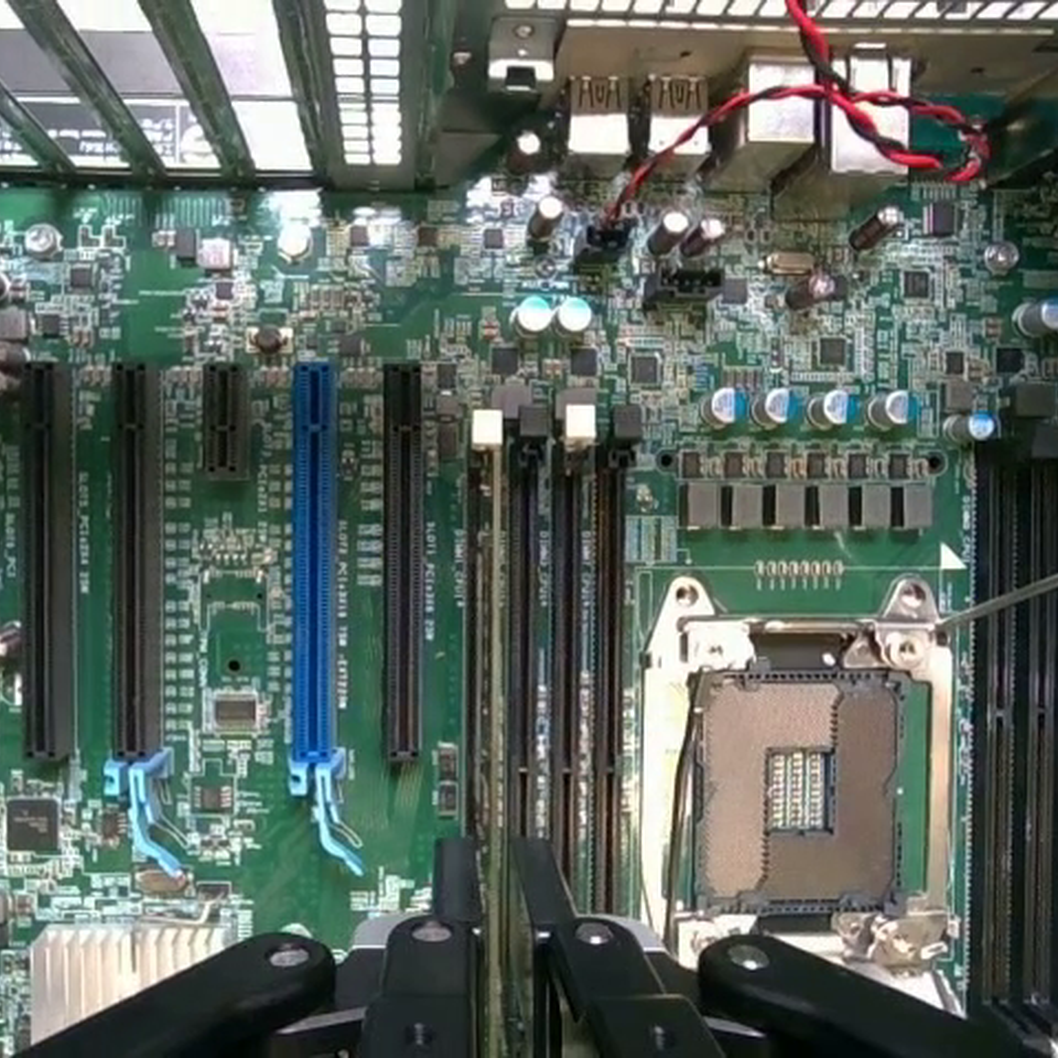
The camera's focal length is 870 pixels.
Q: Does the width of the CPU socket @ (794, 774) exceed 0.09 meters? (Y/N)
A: N.
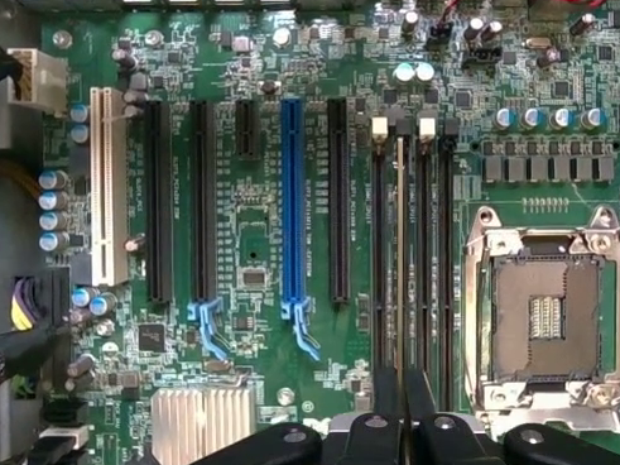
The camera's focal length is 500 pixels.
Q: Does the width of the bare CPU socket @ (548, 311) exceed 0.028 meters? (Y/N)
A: Y.
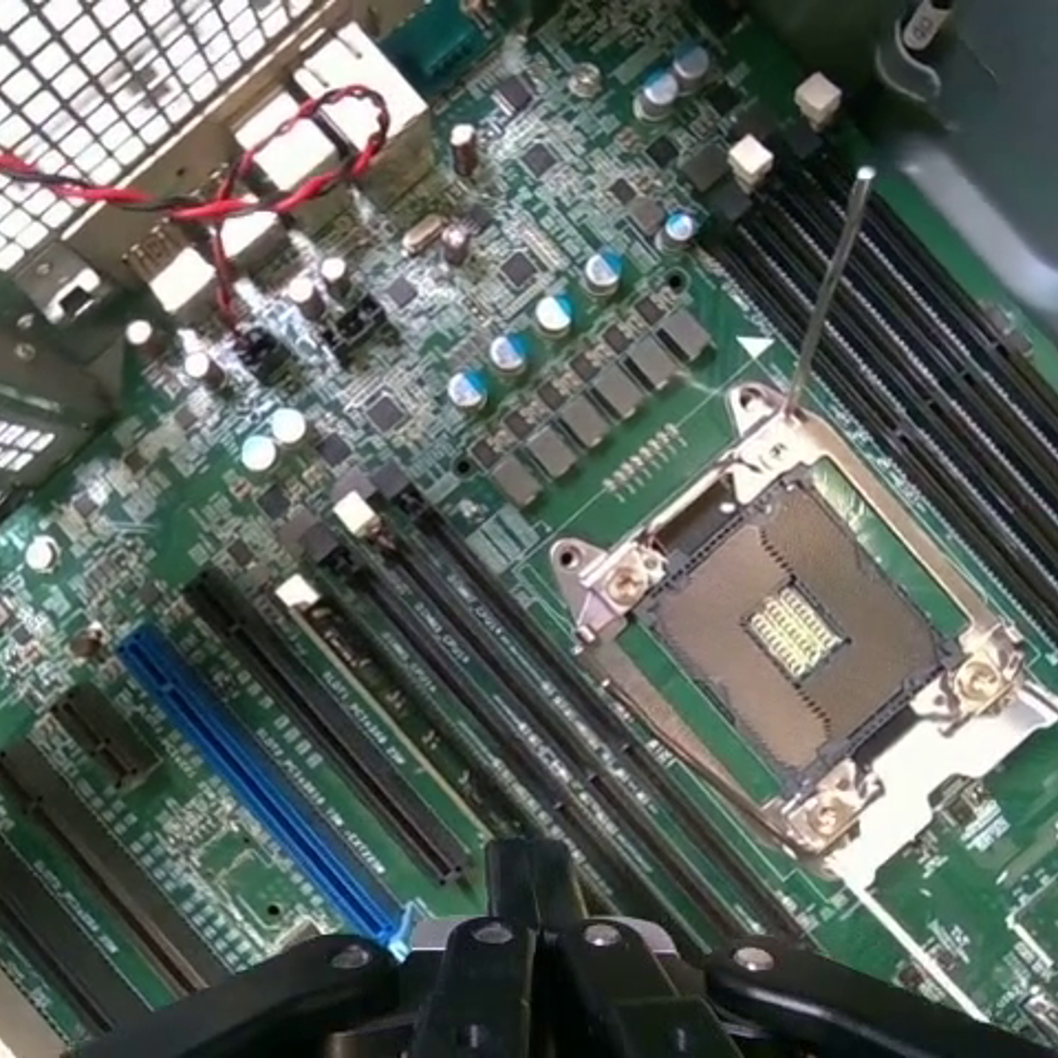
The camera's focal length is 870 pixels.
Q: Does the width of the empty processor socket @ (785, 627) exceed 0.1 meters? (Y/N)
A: N.
